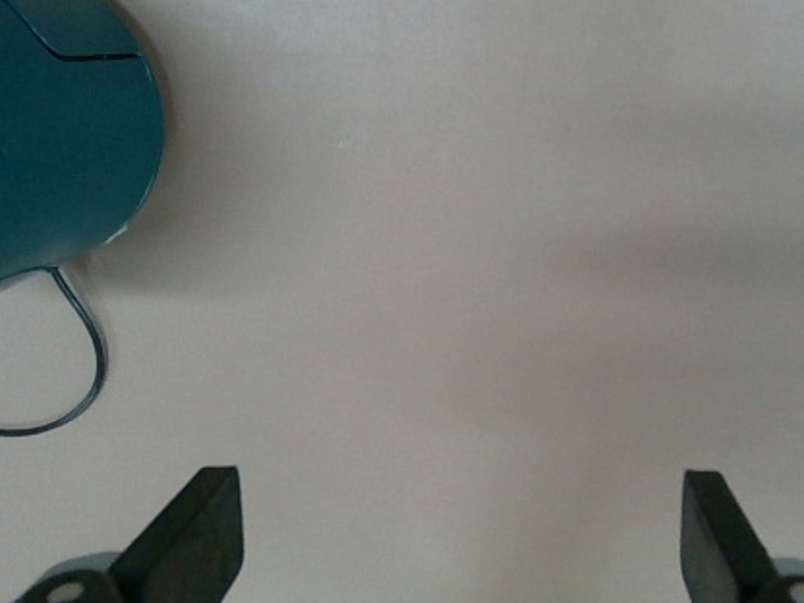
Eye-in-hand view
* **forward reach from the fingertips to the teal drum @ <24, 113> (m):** 0.262
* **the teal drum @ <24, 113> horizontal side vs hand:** left
